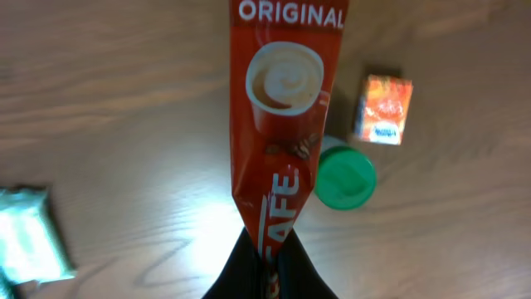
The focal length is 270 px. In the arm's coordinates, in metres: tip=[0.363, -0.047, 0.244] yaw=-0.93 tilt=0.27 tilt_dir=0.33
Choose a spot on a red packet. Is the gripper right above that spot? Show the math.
Red packet: at (286, 32)
Going straight down, the gripper lands at: (247, 141)
Error right in the picture: about 0.003 m
Error up in the picture: about 0.065 m
Picture right, in the arm's axes = (cos(yaw), sin(yaw)) = (cos(-0.93), sin(-0.93)) = (0.598, -0.802)
Picture up, in the arm's axes = (-sin(yaw), cos(yaw)) = (0.802, 0.598)
Move = error right * picture right + error up * picture up = 0.003 * (0.598, -0.802) + 0.065 * (0.802, 0.598) = (0.054, 0.036) m
Goal = tip + move = (0.363, -0.047) + (0.054, 0.036) = (0.417, -0.011) m
Length of the move = sqrt(0.054^2 + 0.036^2) = 0.065 m
Lined up (within 0.02 m)? 0.065 >= 0.02, so no
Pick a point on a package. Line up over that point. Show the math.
Package: at (34, 261)
Going straight down, the gripper lands at: (247, 141)
Error right in the picture: about -0.267 m
Error up in the picture: about -0.148 m
Picture right, in the arm's axes = (cos(yaw), sin(yaw)) = (cos(-0.93), sin(-0.93)) = (0.598, -0.802)
Picture up, in the arm's axes = (-sin(yaw), cos(yaw)) = (0.802, 0.598)
Move = error right * picture right + error up * picture up = -0.267 * (0.598, -0.802) + (-0.148) * (0.802, 0.598) = (-0.278, 0.126) m
Goal = tip + move = (0.363, -0.047) + (-0.278, 0.126) = (0.085, 0.079) m
Length of the move = sqrt((-0.278)^2 + 0.126^2) = 0.305 m
Lined up before moving (within 0.02 m)? 0.305 >= 0.02, so no
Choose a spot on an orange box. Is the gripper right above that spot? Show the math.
Orange box: at (386, 95)
Going straight down, the gripper lands at: (247, 141)
Error right in the picture: about 0.161 m
Error up in the picture: about 0.058 m
Picture right, in the arm's axes = (cos(yaw), sin(yaw)) = (cos(-0.93), sin(-0.93)) = (0.598, -0.802)
Picture up, in the arm's axes = (-sin(yaw), cos(yaw)) = (0.802, 0.598)
Move = error right * picture right + error up * picture up = 0.161 * (0.598, -0.802) + 0.058 * (0.802, 0.598) = (0.143, -0.094) m
Goal = tip + move = (0.363, -0.047) + (0.143, -0.094) = (0.506, -0.141) m
Length of the move = sqrt(0.143^2 + (-0.094)^2) = 0.171 m
Lined up (within 0.02 m)? 0.171 >= 0.02, so no
